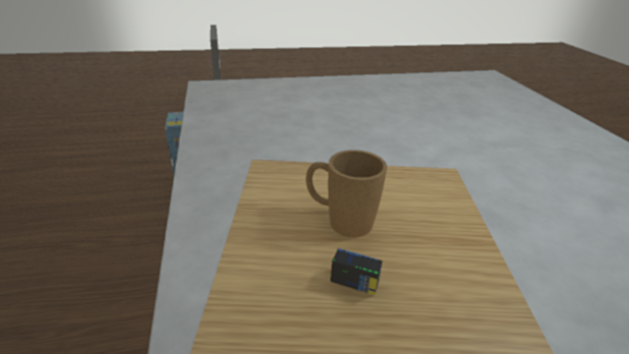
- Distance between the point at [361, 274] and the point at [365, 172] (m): 0.158
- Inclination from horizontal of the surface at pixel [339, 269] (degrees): 90
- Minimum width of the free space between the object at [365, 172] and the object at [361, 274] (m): 0.058
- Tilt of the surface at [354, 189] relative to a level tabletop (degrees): 88
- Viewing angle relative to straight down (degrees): 57
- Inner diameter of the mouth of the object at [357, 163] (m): 0.066
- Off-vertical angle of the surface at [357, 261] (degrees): 90
